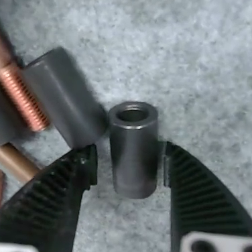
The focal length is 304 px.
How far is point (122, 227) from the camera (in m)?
0.153
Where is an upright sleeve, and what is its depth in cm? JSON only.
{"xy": [133, 136], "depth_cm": 11.1}
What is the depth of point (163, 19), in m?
0.100
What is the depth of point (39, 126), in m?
0.128
